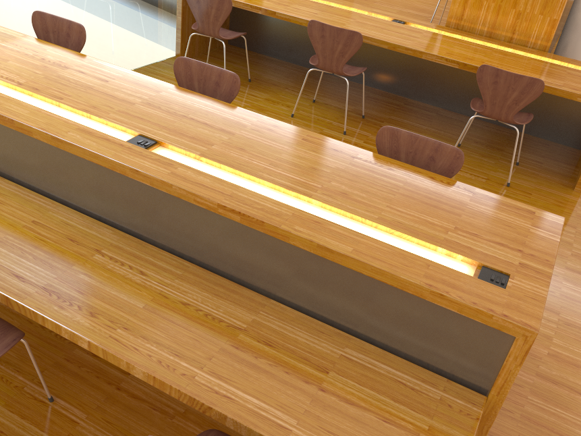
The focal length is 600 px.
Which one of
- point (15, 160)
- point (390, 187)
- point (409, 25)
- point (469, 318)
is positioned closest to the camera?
point (469, 318)

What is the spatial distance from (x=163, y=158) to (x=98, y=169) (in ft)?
0.87

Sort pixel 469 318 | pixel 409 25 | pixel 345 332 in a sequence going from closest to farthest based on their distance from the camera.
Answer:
1. pixel 469 318
2. pixel 345 332
3. pixel 409 25

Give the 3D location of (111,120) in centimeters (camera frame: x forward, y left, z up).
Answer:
(250, 75, 41)

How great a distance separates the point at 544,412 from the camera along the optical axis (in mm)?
2283

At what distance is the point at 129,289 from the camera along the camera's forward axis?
2116 mm

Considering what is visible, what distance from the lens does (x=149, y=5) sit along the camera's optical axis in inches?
176

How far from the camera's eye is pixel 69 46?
130 inches

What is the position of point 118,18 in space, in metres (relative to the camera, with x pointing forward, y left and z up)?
(4.27, 1.23, 1.42)

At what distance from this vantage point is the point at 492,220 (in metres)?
2.23

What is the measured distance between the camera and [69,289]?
2.07 m

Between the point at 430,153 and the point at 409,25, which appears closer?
the point at 430,153

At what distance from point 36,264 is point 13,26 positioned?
208 centimetres

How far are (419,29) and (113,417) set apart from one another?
3.37 meters

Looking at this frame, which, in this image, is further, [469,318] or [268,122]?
[268,122]

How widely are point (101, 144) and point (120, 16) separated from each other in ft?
7.63

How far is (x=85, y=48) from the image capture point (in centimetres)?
411

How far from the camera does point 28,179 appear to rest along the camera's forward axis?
2.55 metres

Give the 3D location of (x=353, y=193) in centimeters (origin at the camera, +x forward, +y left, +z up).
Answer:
(226, -24, 9)

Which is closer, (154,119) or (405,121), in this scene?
(154,119)

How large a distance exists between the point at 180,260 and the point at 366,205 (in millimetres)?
735

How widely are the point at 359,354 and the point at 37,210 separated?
1.42m

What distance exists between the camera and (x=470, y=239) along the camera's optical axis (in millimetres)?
2105
